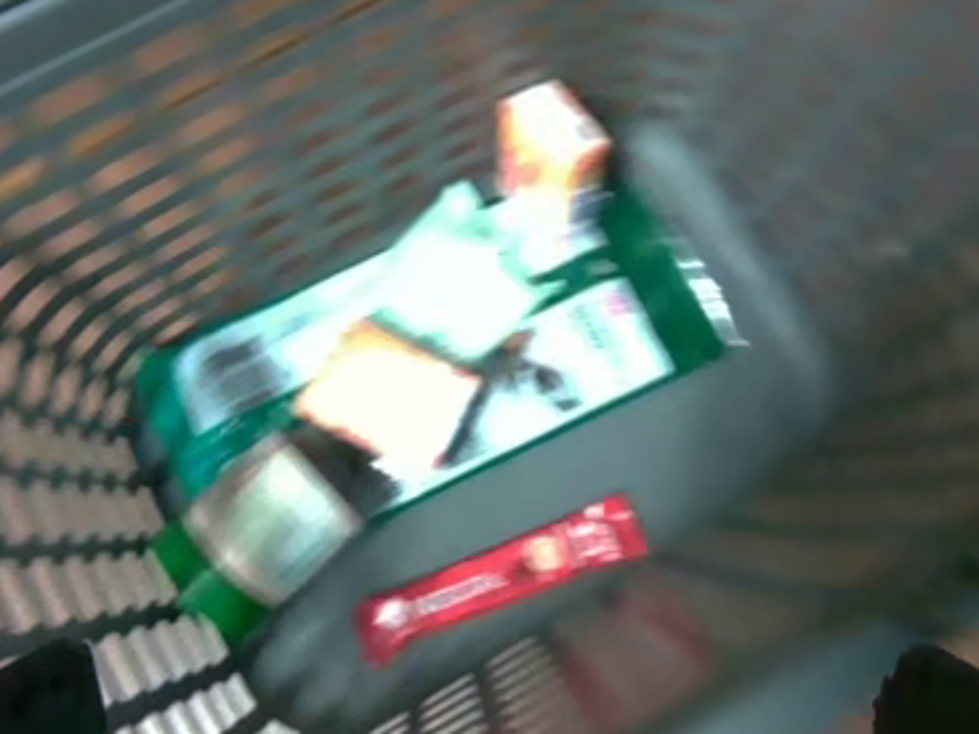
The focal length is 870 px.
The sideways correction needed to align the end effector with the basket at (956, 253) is 20.1 cm to the right.
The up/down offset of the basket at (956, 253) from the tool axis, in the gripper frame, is 3.8 cm down.
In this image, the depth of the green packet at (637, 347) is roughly 48.1 cm.
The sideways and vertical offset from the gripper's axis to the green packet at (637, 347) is 8.6 cm to the right and 12.0 cm down.
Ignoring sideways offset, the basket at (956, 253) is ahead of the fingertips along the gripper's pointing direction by 28.3 cm.
